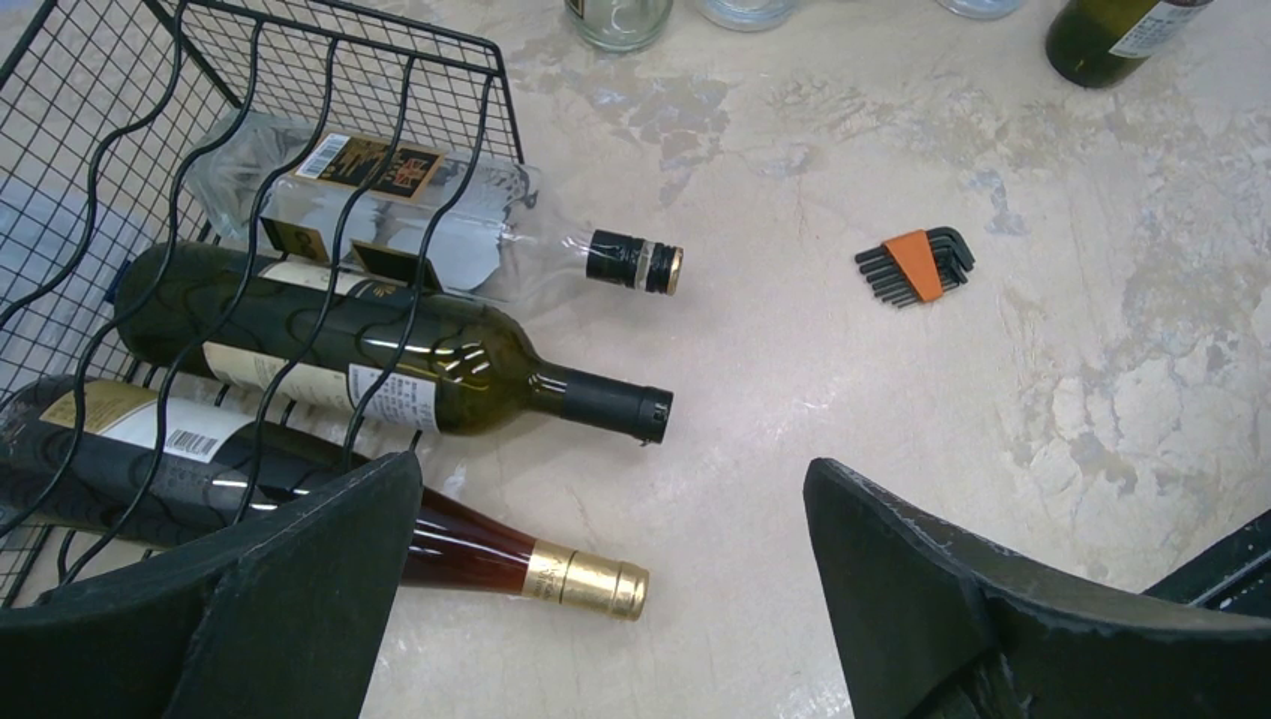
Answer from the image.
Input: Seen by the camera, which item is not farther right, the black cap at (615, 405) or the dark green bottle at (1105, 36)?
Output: The black cap.
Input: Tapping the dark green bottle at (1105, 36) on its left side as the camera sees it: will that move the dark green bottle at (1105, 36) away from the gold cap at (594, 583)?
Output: Yes.
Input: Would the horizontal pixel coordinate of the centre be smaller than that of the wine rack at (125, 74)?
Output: No.
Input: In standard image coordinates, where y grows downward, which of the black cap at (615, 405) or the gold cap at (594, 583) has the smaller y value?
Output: The black cap.
